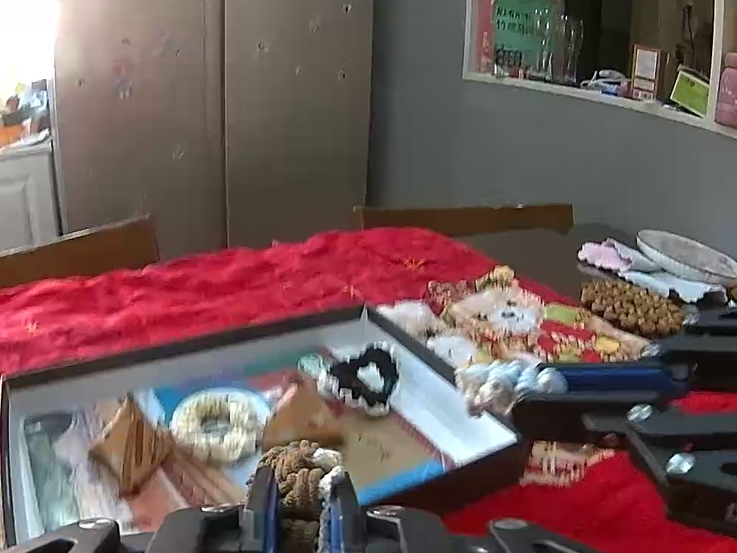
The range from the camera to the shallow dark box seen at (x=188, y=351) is 0.442 m.
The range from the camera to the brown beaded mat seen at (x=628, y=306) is 0.632 m.
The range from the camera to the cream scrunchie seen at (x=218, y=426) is 0.378 m.
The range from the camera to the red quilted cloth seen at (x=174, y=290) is 0.618 m.
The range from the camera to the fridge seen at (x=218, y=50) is 1.314 m.
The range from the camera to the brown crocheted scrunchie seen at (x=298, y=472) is 0.145 m.
